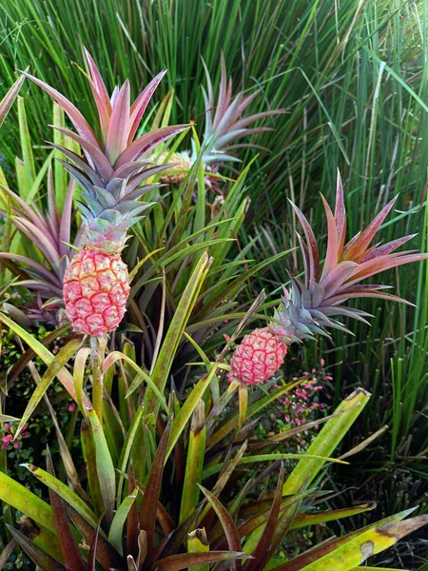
[request] How far should the jaws open to grab the pineapple stem located at (97, 374)?
[reply] 1 centimeter
[request] What's the real length of the pineapple crown located at (111, 158), longest dimension?
A) 21 centimeters
B) 10 centimeters
[reply] A
[request] Find the depth of the pineapple crown located at (111, 158).
A) 72 centimeters
B) 38 centimeters
[reply] A
[request] How far is the pineapple stem located at (97, 374) from me, looking through this camera?
A) 16 centimeters
B) 76 centimeters
C) 35 centimeters
[reply] B
